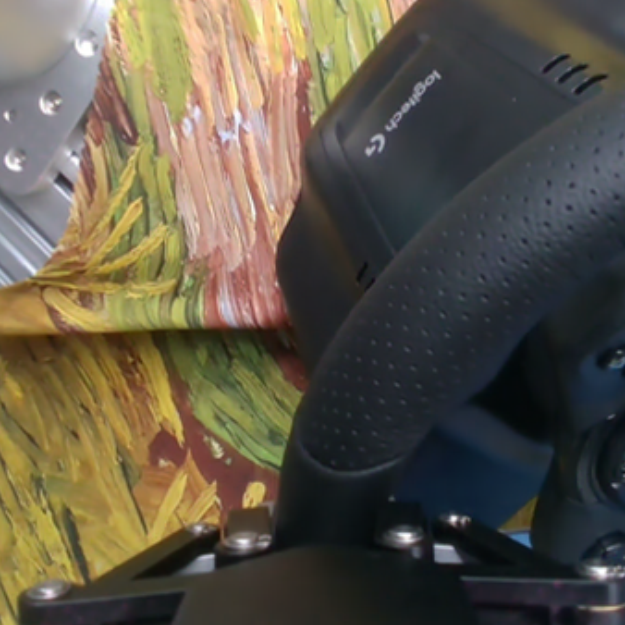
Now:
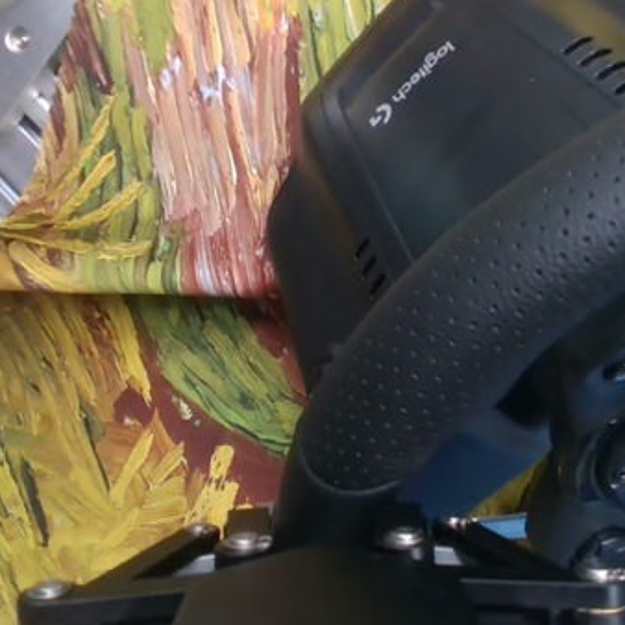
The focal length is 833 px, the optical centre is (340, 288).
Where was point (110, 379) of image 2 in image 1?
[144, 423]
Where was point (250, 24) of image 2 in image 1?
[262, 70]
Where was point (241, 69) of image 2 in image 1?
[256, 112]
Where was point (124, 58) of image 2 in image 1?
[147, 110]
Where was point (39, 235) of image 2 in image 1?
[72, 280]
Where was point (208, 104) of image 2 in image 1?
[226, 147]
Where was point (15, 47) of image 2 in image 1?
[49, 110]
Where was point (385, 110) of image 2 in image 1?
[379, 139]
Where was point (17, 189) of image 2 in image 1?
[53, 242]
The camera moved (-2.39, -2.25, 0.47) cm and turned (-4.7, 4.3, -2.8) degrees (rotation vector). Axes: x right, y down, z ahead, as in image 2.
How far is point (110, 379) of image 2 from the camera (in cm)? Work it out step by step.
In image 1: (144, 423)
Lens distortion: small
With the camera's turn undone = (144, 423) rotated by (4.7, -4.3, 2.8) degrees = (74, 344)
Disparity in x = 74 - 110 = -36 px
Pixels from centre = 74 - 340 = -266 px
Depth = (focal length × move right - pixels from centre × move ahead) / disparity = (833 × (-2.39) - (-266) × 0.47) / (-36) = (-1990.87 - (-125.02)) / (-36) = -1865.85 / (-36) = 51.8 cm
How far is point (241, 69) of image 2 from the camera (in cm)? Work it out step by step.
In image 1: (256, 112)
Lens distortion: small
With the camera's turn undone = (256, 112) rotated by (4.7, -4.3, 2.8) degrees = (200, 31)
Disparity in x = 200 - 241 = -41 px
Pixels from centre = 200 - 340 = -140 px
Depth = (focal length × move right - pixels from centre × move ahead) / disparity = (833 × (-2.39) - (-140) × 0.47) / (-41) = (-1990.87 - (-65.8)) / (-41) = -1925.07 / (-41) = 47.0 cm
